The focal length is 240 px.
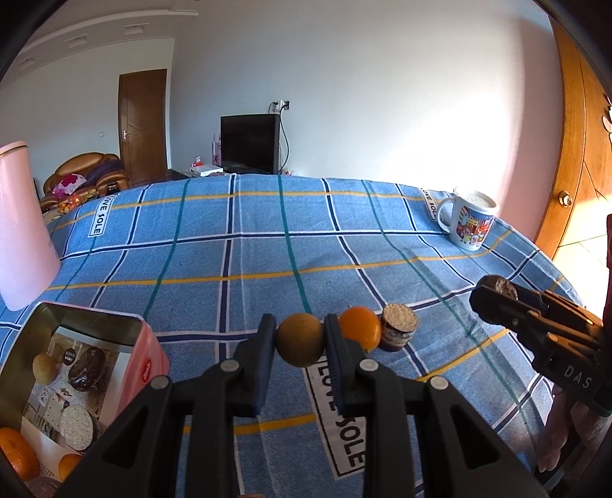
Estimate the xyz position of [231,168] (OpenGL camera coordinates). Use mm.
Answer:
(-586, 810, -1849)

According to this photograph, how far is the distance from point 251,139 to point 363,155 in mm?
850

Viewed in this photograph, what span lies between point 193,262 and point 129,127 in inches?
168.10

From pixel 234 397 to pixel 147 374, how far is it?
0.092m

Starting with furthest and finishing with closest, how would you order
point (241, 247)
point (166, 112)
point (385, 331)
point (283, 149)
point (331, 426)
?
point (166, 112) → point (283, 149) → point (241, 247) → point (385, 331) → point (331, 426)

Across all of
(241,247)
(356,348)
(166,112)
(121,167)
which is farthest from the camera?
(166,112)

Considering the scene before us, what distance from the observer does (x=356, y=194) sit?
38.5cm

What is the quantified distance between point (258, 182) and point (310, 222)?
108 millimetres

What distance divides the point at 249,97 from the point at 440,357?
7.126 ft

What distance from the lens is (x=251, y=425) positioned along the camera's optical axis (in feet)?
0.395

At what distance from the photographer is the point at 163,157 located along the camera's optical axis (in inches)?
135.57

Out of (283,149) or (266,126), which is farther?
(283,149)

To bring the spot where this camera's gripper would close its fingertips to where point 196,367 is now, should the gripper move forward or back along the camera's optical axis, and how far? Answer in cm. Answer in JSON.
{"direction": "forward", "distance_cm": 2.1}

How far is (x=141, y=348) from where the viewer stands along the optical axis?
0.114m

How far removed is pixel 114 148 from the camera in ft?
8.629

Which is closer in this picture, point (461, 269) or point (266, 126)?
point (461, 269)

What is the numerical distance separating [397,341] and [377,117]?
126.1cm

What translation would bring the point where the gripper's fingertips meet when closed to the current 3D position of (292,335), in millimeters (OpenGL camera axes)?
(-3, 1, 25)

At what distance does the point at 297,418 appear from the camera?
5.07 inches

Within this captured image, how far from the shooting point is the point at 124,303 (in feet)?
0.624

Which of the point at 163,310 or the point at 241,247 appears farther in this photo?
the point at 241,247

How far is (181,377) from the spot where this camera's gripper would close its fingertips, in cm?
10.2

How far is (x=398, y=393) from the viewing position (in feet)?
0.203

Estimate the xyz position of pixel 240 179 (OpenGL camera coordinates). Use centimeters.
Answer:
(-9.7, 13.4, -35.6)

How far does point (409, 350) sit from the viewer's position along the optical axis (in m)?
0.180

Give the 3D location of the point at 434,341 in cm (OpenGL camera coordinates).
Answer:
(12.8, -7.5, -18.6)

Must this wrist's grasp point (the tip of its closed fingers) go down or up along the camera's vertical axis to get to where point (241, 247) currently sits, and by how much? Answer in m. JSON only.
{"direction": "up", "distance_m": 0.054}
